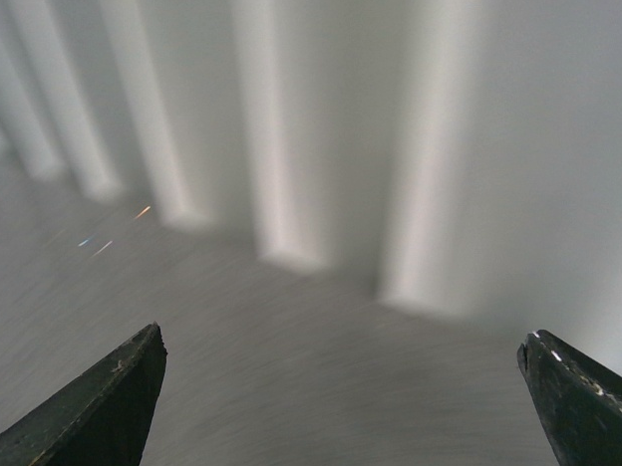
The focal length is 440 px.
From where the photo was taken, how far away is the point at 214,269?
1.636ft

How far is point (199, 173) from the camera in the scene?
47.8cm

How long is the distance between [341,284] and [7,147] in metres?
0.537

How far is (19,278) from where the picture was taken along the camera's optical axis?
1.616 ft

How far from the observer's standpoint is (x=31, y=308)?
1.480 ft

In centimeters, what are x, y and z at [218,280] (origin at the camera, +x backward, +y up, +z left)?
(-48.3, -5.3, 10.3)

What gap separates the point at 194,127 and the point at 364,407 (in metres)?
0.304

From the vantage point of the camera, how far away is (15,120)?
58.3cm

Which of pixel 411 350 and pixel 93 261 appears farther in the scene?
pixel 93 261

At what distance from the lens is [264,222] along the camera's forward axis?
0.450 m

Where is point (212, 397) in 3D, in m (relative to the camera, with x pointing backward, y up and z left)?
(-0.357, -0.136, 0.081)

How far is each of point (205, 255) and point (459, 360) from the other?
0.995ft

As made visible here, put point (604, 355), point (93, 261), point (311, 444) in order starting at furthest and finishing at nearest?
point (93, 261) > point (604, 355) > point (311, 444)

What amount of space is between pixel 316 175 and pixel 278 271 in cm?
13.3

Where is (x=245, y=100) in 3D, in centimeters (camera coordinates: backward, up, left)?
(-37.7, 11.5, 5.7)

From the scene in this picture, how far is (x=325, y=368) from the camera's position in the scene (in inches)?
14.74

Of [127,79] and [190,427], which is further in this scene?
[127,79]

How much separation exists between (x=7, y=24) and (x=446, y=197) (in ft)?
1.662

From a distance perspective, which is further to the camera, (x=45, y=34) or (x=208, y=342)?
(x=45, y=34)

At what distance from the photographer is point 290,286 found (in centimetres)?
46.8

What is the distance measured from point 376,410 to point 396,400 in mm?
19

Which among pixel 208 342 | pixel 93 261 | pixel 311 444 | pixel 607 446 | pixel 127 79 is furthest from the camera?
pixel 93 261

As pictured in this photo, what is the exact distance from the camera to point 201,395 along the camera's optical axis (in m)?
0.359
